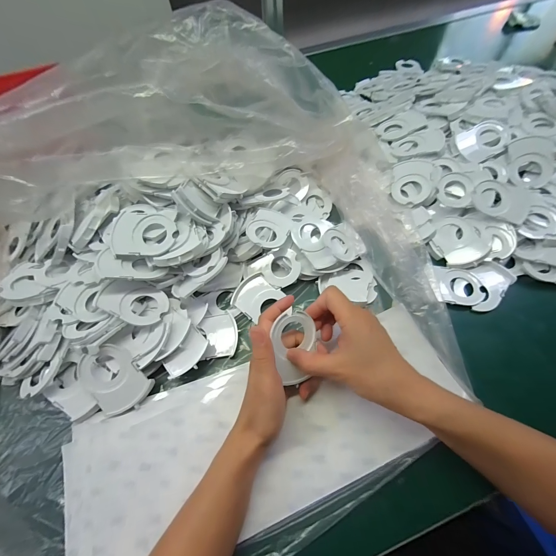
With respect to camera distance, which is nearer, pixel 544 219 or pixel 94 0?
pixel 544 219

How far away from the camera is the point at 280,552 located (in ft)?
0.77

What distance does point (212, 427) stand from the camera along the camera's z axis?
292mm

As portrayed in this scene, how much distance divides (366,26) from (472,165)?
244.7 cm

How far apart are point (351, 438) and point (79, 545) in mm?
279

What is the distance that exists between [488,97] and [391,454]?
564 millimetres

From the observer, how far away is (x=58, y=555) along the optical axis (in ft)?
0.81

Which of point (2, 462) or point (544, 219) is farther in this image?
point (544, 219)

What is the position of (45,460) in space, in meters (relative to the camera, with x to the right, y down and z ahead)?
(-0.257, 0.202, 0.291)

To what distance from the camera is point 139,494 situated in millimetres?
266

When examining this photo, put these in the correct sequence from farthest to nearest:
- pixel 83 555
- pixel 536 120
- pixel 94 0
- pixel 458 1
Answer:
pixel 458 1, pixel 94 0, pixel 536 120, pixel 83 555

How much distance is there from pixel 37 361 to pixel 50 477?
0.12 meters

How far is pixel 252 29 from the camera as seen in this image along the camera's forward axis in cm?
32.7

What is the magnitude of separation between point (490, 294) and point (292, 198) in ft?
0.98

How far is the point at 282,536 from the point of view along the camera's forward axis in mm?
243

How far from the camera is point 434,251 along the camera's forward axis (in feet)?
1.23

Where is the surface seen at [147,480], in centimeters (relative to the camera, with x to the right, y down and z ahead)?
(-13.5, 20.9, 27.1)

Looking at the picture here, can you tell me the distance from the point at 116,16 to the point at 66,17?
0.12 m

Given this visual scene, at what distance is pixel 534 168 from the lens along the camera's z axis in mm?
378

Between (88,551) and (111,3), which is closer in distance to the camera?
(88,551)

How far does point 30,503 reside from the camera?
26.8 centimetres

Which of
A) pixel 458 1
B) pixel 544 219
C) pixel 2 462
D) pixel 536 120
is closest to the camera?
pixel 2 462

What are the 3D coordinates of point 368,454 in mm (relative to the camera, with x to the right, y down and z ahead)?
(92, 178, 266)
